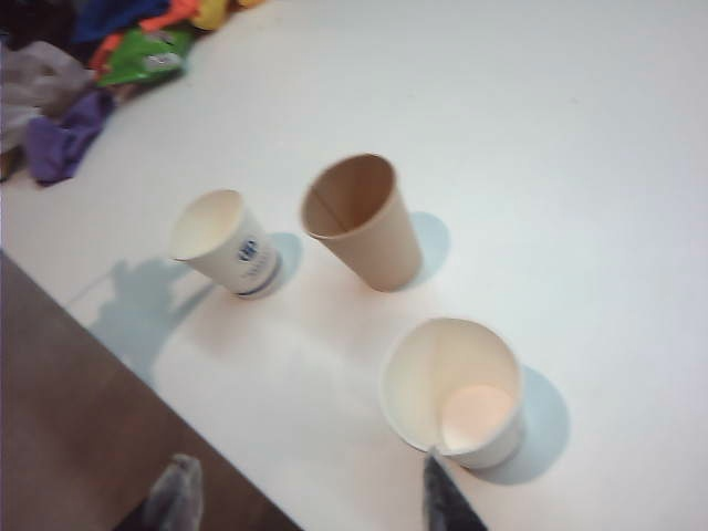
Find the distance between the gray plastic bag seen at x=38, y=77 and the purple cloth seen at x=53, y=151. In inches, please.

That's roughly 5.7 in.

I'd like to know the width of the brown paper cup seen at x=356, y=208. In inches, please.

Best guess: 2.6 in.

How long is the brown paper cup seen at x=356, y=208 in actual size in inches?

Best guess, 4.1 in.

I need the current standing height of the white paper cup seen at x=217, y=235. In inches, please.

It stands 3.4 in high.

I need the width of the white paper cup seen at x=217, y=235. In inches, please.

Around 2.4 in across.

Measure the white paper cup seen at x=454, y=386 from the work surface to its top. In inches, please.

Its top is 3.3 in up.

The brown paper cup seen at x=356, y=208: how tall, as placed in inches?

It stands 3.7 in high.

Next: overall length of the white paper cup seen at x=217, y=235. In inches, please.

close to 3.7 in

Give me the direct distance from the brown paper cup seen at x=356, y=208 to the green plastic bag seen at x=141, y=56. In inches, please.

About 23.6 in apart.

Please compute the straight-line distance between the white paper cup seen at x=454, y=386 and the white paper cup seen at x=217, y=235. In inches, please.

9.8 in or so.

